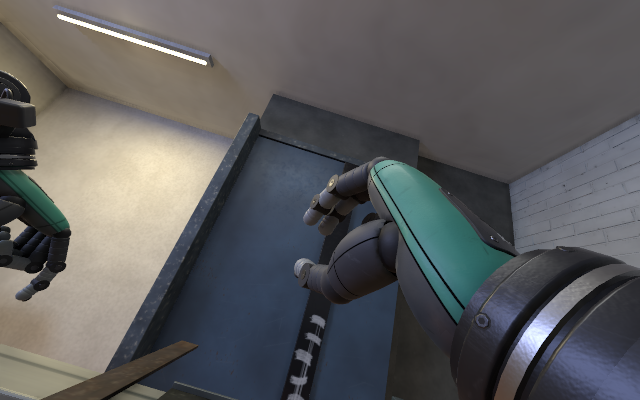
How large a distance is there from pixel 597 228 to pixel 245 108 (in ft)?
8.871

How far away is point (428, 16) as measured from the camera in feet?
3.882

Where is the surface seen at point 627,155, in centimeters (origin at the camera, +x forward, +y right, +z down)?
(131.3, 177.5, -25.7)

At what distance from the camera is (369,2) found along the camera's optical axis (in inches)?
47.16

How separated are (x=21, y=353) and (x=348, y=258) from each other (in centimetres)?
39.3

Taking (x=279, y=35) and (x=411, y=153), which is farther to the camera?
(x=411, y=153)

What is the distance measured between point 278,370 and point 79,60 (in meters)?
3.233

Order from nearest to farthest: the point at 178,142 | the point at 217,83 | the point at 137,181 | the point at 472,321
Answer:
the point at 472,321 < the point at 217,83 < the point at 137,181 < the point at 178,142

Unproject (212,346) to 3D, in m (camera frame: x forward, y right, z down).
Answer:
(1.124, -0.531, 0.724)

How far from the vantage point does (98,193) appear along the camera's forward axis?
7.330ft

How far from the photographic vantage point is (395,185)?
0.109 m

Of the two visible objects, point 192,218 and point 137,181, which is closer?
point 192,218

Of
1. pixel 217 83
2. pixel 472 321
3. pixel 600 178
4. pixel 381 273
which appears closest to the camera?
pixel 472 321

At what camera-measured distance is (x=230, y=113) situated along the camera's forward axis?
2292 mm

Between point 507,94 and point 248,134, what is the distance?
1647 millimetres

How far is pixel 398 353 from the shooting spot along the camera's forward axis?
1.441 metres

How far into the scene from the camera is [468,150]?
6.206ft

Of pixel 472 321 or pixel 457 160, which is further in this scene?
pixel 457 160

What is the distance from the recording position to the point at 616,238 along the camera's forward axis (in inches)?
49.44

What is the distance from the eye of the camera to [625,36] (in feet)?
3.457

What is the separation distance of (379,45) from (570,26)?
88.2cm

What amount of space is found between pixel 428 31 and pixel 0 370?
1.734 metres

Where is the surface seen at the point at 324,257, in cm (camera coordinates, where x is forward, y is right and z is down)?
(135.1, 2.7, 34.1)
